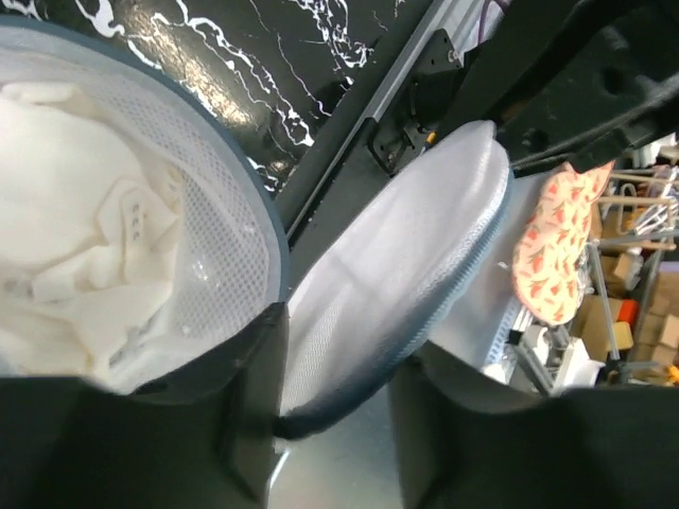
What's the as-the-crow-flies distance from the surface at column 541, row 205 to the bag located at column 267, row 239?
approximately 65.9cm
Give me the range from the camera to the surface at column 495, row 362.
approximately 73.3cm
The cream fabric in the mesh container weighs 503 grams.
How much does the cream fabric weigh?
The cream fabric weighs 503 grams.
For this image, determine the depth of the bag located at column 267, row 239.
approximately 23.9cm
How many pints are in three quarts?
There are six pints in three quarts.
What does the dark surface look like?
It is a glossy black surface with white marble-like veins.
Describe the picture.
A gripper is at a white mesh container with a grey-blue rim that holds cream-coloured fabric, with a cluttered room in the background.
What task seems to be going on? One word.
Laundry
